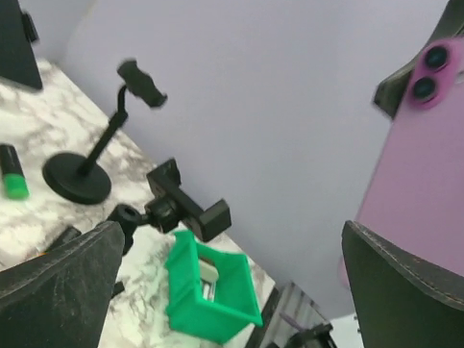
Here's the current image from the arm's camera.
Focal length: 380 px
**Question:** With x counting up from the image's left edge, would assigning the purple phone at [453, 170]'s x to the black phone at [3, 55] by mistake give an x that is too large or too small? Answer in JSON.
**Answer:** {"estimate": "too large"}

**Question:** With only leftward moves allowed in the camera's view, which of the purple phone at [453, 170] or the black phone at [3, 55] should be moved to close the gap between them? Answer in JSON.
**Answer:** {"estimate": "the purple phone"}

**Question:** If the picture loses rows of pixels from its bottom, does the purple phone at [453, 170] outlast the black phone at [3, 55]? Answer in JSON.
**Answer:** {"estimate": "no"}

